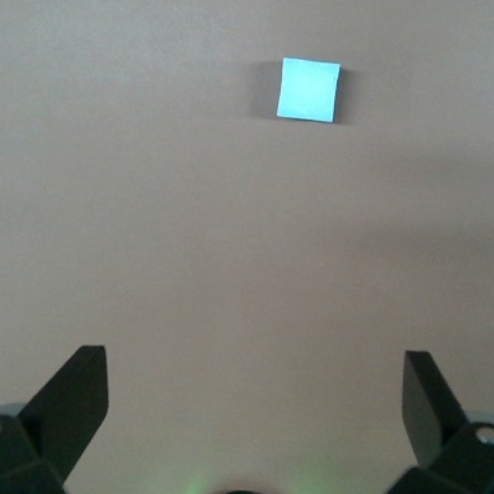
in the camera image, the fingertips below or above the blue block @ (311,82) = below
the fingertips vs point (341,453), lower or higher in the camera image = higher
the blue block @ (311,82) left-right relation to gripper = right
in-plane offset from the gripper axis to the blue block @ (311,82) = right by 1.4 inches / up by 5.6 inches
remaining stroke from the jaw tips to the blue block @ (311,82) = 15.0 inches
